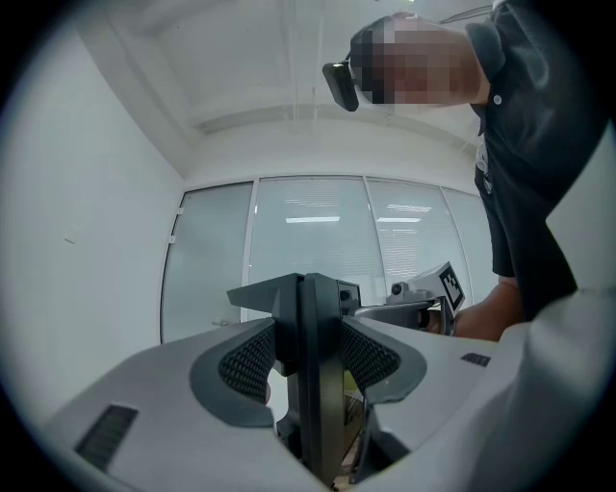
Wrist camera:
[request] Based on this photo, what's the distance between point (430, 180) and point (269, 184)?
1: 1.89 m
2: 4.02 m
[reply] 1
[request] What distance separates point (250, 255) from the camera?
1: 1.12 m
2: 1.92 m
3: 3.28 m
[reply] 1
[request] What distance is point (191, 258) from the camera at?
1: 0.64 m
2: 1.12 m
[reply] 2
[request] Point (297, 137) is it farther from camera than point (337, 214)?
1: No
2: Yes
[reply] 2
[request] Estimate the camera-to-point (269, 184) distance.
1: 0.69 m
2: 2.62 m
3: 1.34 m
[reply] 3
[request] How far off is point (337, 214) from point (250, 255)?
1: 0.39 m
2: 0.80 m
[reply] 2
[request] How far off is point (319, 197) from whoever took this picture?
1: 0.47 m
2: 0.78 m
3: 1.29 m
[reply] 3
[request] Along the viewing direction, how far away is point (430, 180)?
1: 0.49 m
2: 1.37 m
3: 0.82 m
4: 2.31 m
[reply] 2
